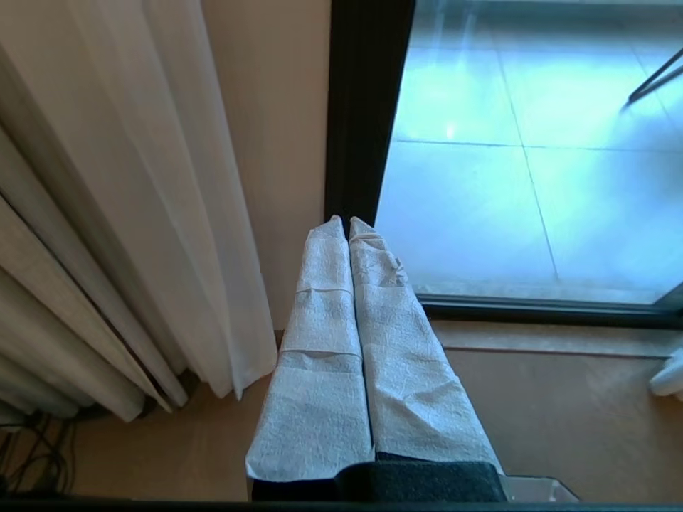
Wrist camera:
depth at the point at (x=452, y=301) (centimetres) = 128
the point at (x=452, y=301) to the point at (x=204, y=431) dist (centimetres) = 72
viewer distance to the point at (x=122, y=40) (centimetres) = 39
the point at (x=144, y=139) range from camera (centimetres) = 48
